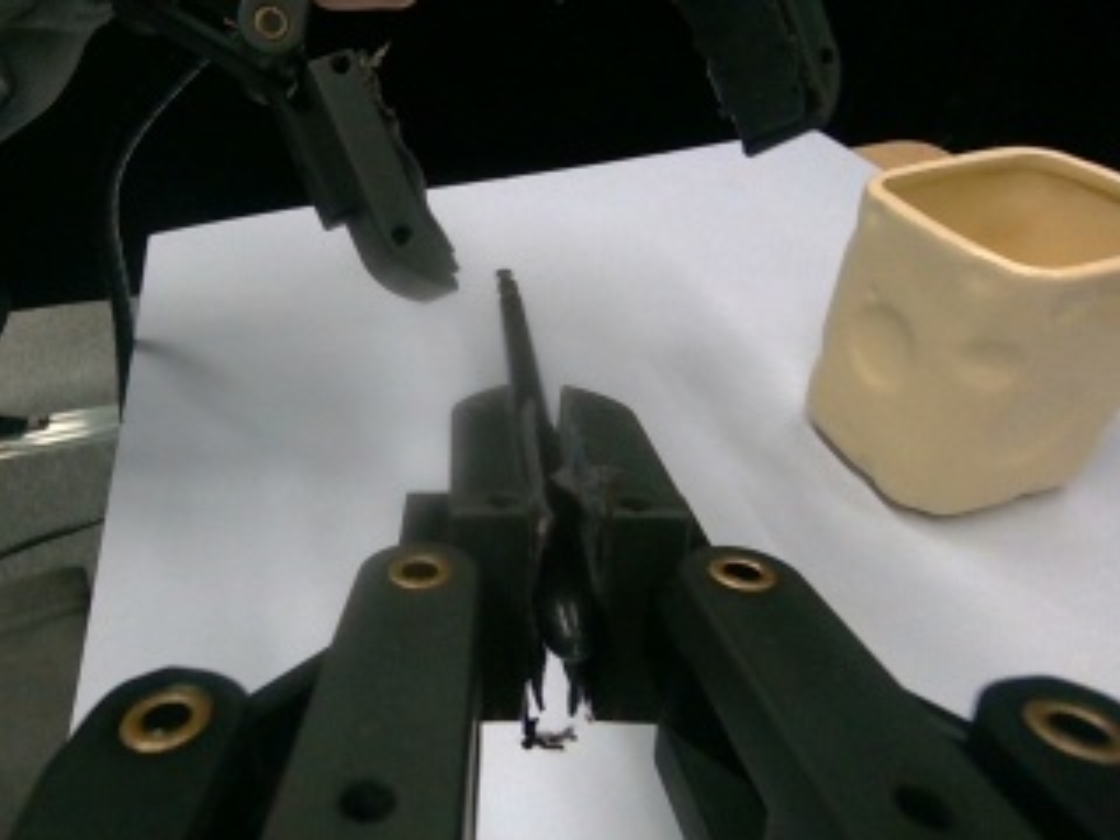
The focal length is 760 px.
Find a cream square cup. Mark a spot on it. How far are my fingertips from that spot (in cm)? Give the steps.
Where the fingertips would meet: at (520, 477), depth: about 11.2 cm
Cream square cup: at (1020, 274), depth: about 21.8 cm
Ahead = object depth - fingertip depth = 21.8 - 11.2 = 10.6 cm
Right of the fingertips: about 15.3 cm
Down from the fingertips: about -5.1 cm
Distance = sqrt(ahead^2 + right^2 + down^2) = sqrt(10.6^2 + 15.3^2 + (-5.1)^2) = 19.3 cm
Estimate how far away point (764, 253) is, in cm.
44.5
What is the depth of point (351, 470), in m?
0.337
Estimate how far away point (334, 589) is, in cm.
29.0
